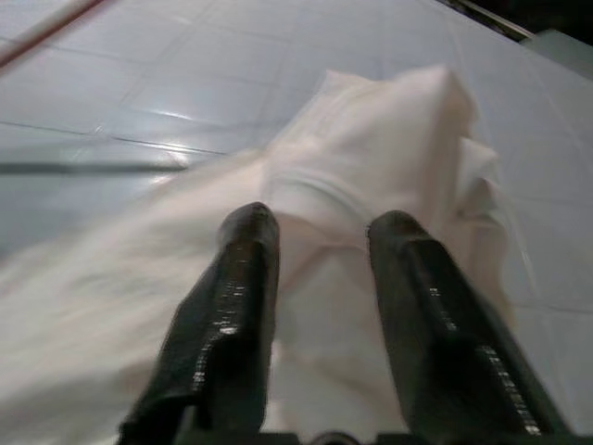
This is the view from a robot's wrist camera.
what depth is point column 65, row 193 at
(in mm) about 224 millimetres
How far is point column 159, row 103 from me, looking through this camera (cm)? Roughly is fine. about 30 centimetres
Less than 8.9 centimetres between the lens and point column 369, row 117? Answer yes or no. no
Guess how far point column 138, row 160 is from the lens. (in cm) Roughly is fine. about 25 centimetres
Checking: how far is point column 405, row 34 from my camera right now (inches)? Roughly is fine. about 21 inches
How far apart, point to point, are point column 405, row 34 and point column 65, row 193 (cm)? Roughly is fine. about 48 centimetres
